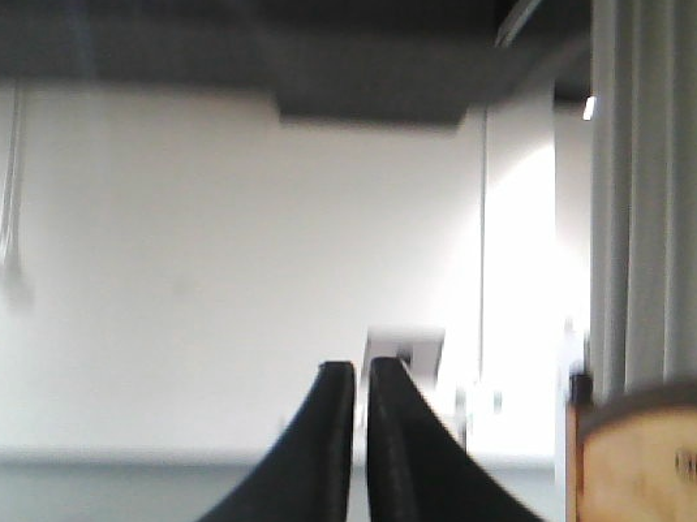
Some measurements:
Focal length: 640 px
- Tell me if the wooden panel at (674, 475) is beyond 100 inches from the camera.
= no
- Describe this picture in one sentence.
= A blurry indoor view shows two dark gripper fingers pointing up in front of a plain white wall, with a dark band across the top, and a grey curtain-like hanging and a tan, dark-edged object on the right.
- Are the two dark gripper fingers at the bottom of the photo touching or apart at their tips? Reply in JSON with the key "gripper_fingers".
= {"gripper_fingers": "apart"}
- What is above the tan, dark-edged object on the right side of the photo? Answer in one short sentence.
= A grey, curtain-like hanging with vertical folds is above it.
